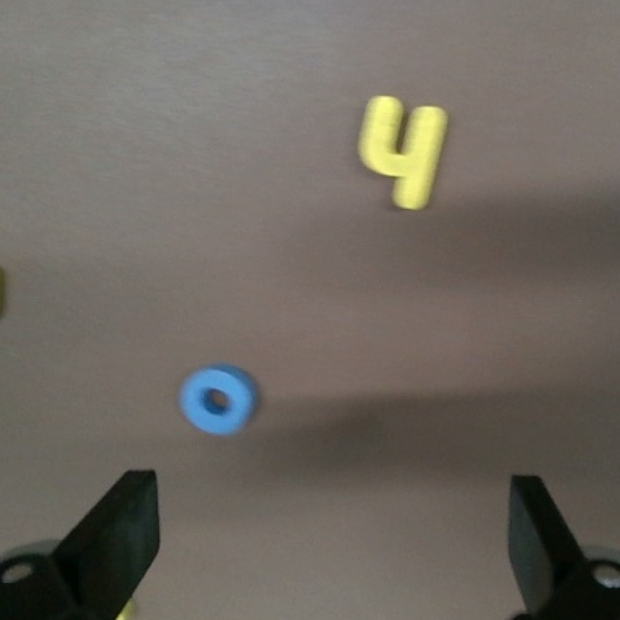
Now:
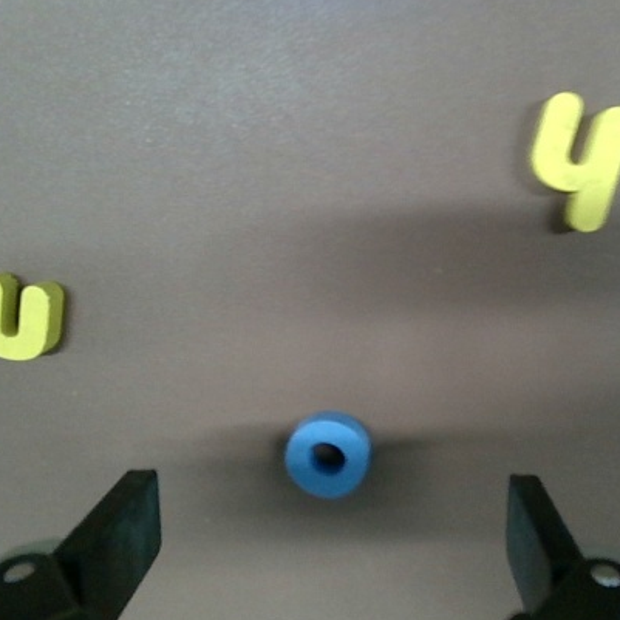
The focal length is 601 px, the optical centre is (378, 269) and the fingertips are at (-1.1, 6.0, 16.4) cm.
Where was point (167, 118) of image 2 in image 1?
[72, 125]
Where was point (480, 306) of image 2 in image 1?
[333, 274]
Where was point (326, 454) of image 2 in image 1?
[215, 398]
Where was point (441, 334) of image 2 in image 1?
[304, 299]
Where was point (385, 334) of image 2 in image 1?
[258, 299]
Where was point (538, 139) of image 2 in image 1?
[367, 134]
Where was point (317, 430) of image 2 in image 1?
[207, 378]
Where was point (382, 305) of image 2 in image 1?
[254, 275]
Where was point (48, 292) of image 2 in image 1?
out of view
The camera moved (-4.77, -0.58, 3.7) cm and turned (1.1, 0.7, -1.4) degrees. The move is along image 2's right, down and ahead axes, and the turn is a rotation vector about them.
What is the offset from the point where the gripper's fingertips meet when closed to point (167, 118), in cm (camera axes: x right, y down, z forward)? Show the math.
Same point in image 1: (72, 125)
Lens distortion: small
With the camera's turn undone = (72, 125) rotated by (-1.1, -0.7, 1.4) degrees = (68, 129)
Shift in x = 68 - 167 = -99 px
Pixels from centre = 68 - 378 = -310 px
Depth = (focal length * move right - pixels from centre * move ahead) / shift = (601 * (-4.77) - (-310) * 3.7) / (-99) = (-2866.77 - (-1147)) / (-99) = -1719.77 / (-99) = 17.4 cm
Right of the camera = (x - centre x) * depth / focal length = (167 - 378) * 17.4 / 601 = -6.1 cm
Down from the camera = (y - centre y) * depth / focal length = (118 - 269) * 17.4 / 601 = -4.4 cm
Offset = (right, down, depth) - fingertips = (-6.1, -4.4, 17.4) - (-1.1, 6.0, 16.4) = (-5.0, -10.4, 1.0) cm
If I closed now, would that point be between the fingertips? no
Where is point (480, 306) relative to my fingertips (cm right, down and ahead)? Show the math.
Same point in image 1: (333, 274)
Lens distortion: small
With the camera's turn undone = (333, 274) rotated by (-1.1, -0.7, 1.4) degrees = (325, 284)
Shift in x = 325 - 480 = -155 px
Pixels from centre = 325 - 378 = -53 px
Depth = (focal length * move right - pixels from centre * move ahead) / shift = (601 * (-4.77) - (-53) * 3.7) / (-155) = (-2866.77 - (-196.1)) / (-155) = -2670.67 / (-155) = 17.2 cm
Right of the camera = (x - centre x) * depth / focal length = (480 - 378) * 17.2 / 601 = 2.9 cm
Down from the camera = (y - centre y) * depth / focal length = (306 - 269) * 17.2 / 601 = 1.1 cm
Offset = (right, down, depth) - fingertips = (2.9, 1.1, 17.2) - (-1.1, 6.0, 16.4) = (4.0, -4.9, 0.8) cm
If I closed now, would that point be between the fingertips? no
